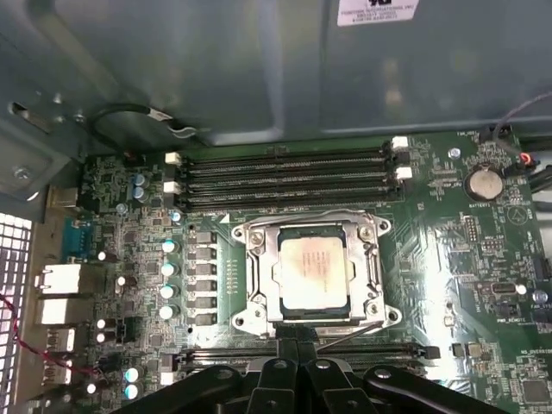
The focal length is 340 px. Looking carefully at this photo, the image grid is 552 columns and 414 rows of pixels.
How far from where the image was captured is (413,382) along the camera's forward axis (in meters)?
0.103

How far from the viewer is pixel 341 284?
209mm

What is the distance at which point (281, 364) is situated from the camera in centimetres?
11.5

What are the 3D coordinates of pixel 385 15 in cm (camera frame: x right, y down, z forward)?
(4.5, -8.0, 13.7)

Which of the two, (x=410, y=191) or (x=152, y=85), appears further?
(x=410, y=191)

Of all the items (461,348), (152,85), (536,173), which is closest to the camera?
(152,85)

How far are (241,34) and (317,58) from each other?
0.038m

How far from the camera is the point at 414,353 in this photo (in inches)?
7.67

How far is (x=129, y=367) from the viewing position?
21.5 cm

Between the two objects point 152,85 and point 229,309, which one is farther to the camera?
point 229,309

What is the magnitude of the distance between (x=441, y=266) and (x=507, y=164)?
0.084 meters

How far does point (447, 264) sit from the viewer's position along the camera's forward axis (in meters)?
0.214

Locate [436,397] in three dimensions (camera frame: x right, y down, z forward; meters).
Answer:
(0.046, 0.053, 0.096)

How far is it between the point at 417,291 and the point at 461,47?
0.138 meters

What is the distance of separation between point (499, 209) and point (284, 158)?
0.475 feet

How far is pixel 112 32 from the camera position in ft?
0.474

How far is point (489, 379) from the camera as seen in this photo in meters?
0.197

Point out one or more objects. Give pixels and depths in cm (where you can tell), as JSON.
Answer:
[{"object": "white sticker", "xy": [379, 9]}, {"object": "case wall", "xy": [260, 69], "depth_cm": 17.1}, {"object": "motherboard", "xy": [482, 258], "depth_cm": 21.3}]
